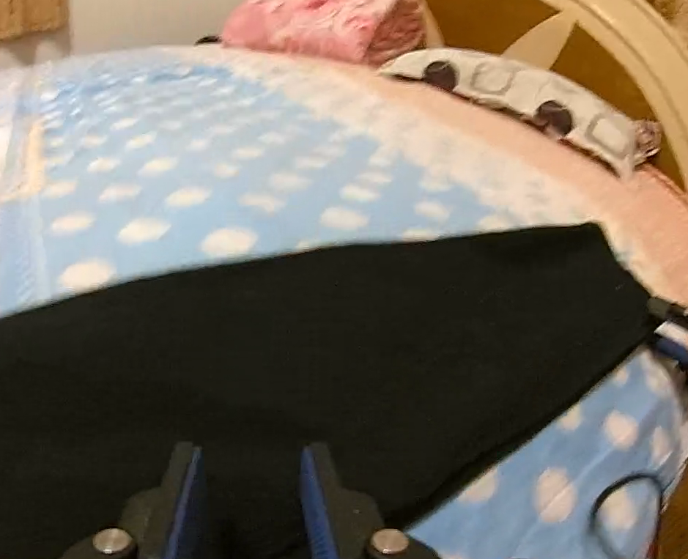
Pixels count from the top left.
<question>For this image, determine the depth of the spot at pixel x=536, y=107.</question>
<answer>Around 79.6 cm</answer>
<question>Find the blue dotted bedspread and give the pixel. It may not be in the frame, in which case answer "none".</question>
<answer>x=146, y=187</answer>
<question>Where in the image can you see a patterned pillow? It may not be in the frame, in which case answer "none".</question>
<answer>x=519, y=106</answer>
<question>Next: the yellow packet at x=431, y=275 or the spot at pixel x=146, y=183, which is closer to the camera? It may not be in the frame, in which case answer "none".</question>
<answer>none</answer>
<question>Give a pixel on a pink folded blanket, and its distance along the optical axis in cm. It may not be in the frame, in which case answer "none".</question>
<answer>x=322, y=18, 112.4 cm</answer>
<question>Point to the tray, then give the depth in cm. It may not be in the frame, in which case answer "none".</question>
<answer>none</answer>
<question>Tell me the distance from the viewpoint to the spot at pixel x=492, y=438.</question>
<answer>Around 20.0 cm</answer>
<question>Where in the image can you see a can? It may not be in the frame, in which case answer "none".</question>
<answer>none</answer>
